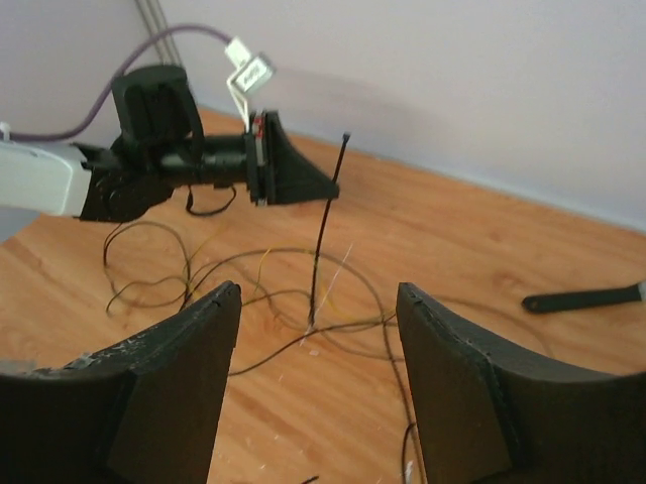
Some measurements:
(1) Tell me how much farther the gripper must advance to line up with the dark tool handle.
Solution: 6.1 inches
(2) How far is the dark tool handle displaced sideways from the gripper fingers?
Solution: Right 11.4 inches
